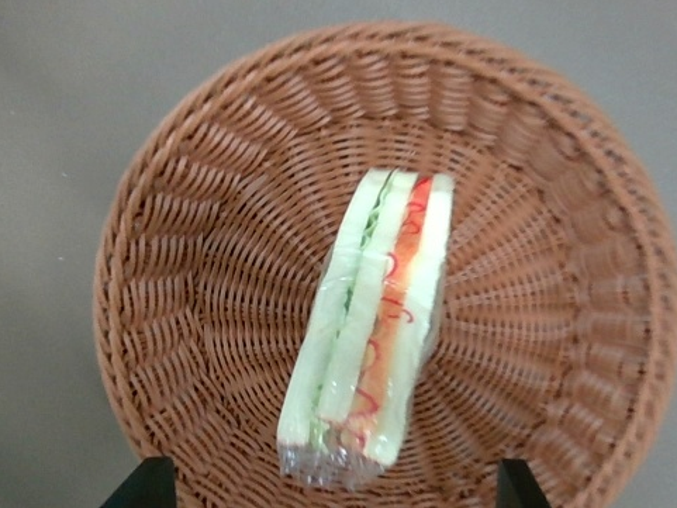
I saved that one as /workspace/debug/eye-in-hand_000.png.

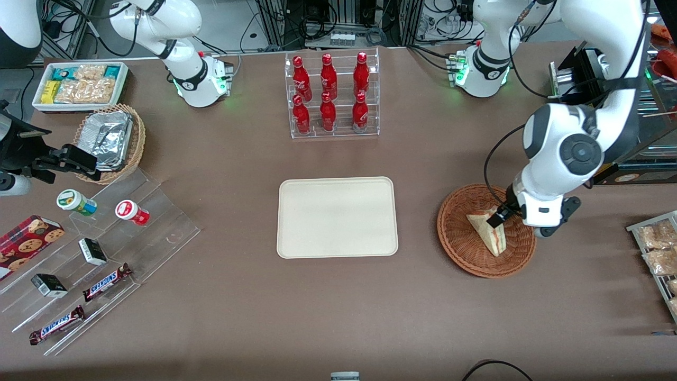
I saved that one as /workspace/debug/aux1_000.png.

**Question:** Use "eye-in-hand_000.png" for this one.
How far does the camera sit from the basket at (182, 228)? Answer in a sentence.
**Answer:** That's 298 mm.

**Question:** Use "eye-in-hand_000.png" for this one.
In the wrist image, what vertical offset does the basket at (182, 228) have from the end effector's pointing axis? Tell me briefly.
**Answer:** 63 mm up in the tool frame.

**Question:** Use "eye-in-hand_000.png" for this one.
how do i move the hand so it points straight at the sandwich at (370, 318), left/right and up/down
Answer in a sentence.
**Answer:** The offset is 9 mm right and 33 mm up.

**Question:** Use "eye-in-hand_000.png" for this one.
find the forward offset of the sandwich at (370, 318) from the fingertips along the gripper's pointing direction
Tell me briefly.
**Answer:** 55 mm more.

